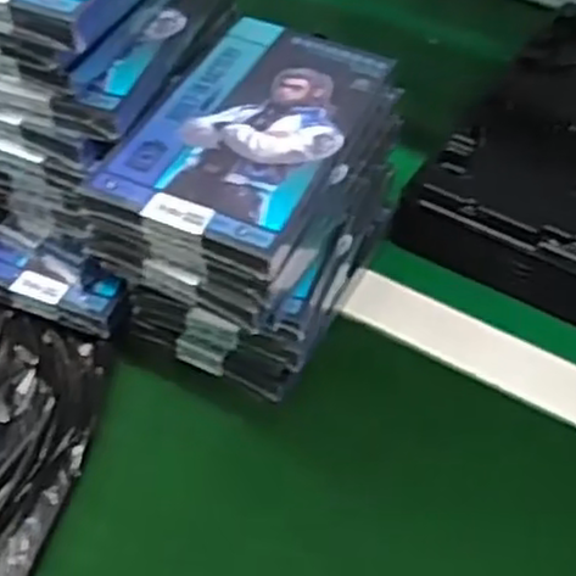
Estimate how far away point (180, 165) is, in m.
0.426
